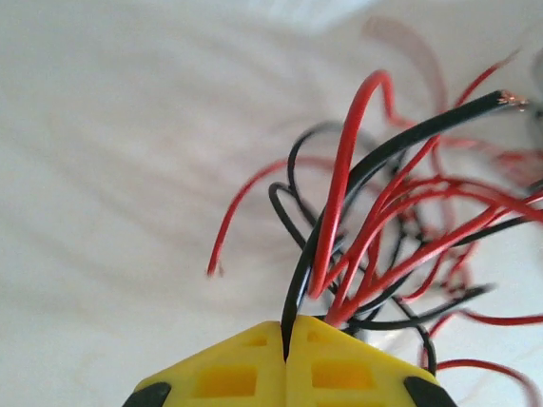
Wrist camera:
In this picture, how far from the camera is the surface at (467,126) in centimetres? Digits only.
21.1
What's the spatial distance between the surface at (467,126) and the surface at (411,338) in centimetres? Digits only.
12.3
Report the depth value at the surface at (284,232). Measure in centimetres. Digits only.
19.0
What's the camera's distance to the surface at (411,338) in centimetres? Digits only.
19.7
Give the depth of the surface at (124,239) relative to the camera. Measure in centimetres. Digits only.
17.8
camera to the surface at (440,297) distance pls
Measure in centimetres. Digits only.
20.1
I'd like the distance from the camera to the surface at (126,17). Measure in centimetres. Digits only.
18.5
